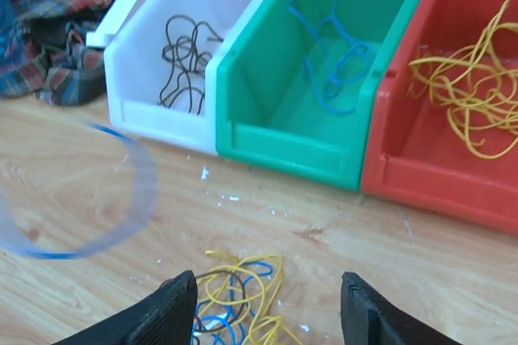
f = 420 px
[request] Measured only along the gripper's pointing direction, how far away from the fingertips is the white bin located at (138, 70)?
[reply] 0.275 m
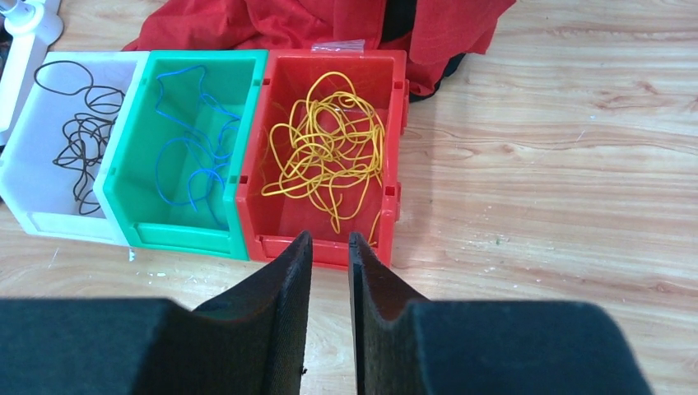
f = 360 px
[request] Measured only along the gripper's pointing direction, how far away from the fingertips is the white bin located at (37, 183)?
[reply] 0.151 m
